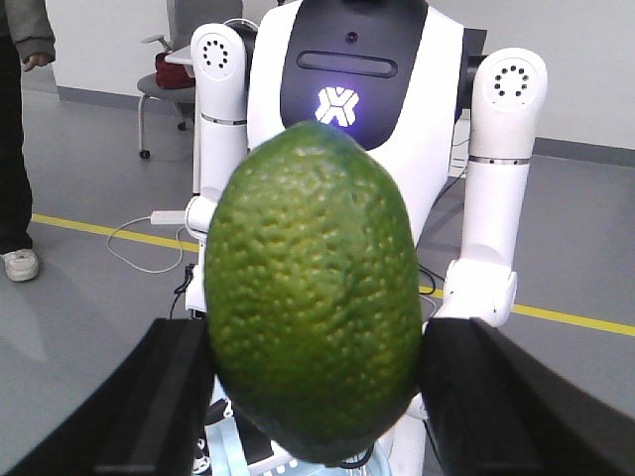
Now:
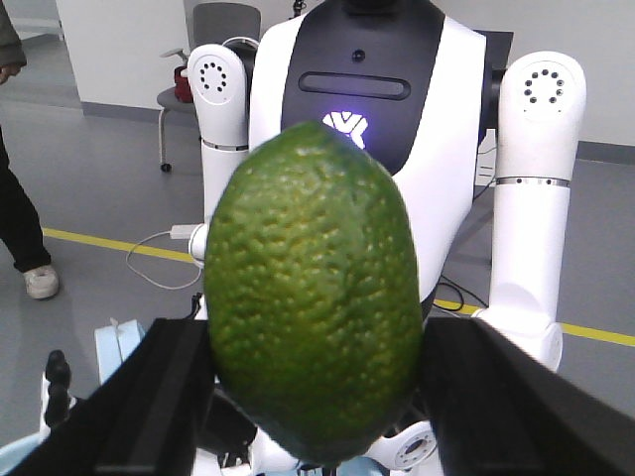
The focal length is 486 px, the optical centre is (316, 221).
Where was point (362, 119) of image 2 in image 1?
[354, 94]
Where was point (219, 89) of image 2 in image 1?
[221, 66]
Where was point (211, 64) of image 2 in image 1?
[214, 42]
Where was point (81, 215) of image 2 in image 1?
[60, 199]
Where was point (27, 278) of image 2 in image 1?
[6, 260]
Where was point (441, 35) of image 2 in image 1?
[424, 21]
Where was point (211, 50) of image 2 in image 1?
[214, 28]
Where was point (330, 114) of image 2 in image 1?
[326, 89]
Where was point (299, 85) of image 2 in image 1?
[297, 62]
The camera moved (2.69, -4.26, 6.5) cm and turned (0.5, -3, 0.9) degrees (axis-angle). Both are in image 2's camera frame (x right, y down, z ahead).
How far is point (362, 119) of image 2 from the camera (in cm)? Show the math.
In image 1: (354, 94)
Lens distortion: small
Without the rotation = (354, 94) rotated by (-0.5, 3, -0.9) degrees = (378, 97)
Parallax in y = 97 - 119 = -22 px
Pixels from centre = 97 - 221 = -124 px
Depth = (focal length · move down - pixels from centre · move ahead) / parallax = (486 · (-4.26) - (-124) · 6.5) / (-22) = (-2070.36 - (-806)) / (-22) = -1264.36 / (-22) = 57.5 cm
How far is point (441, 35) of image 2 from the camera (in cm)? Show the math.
In image 1: (424, 21)
Lens distortion: small
Without the rotation = (424, 21) rotated by (-0.5, 3, -0.9) degrees = (447, 22)
Parallax in y = 22 - 35 = -13 px
Pixels from centre = 22 - 221 = -199 px
Depth = (focal length · move down - pixels from centre · move ahead) / parallax = (486 · (-4.26) - (-199) · 6.5) / (-13) = (-2070.36 - (-1293.5)) / (-13) = -776.86 / (-13) = 59.8 cm
